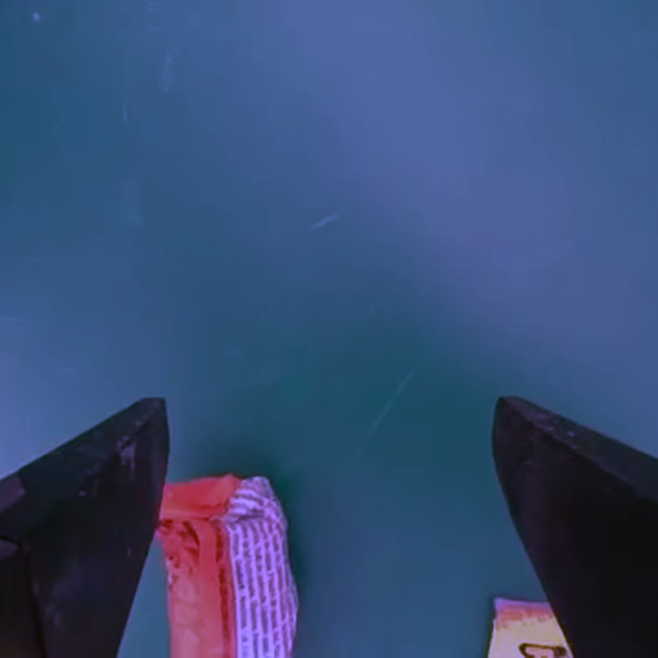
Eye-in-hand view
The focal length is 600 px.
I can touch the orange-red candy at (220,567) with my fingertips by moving 0.9 inches left, 1.5 inches down and 0.2 inches forward.
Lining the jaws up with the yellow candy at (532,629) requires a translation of 1.9 inches right and 2.4 inches down.
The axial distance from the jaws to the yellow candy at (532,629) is 0.3 inches.
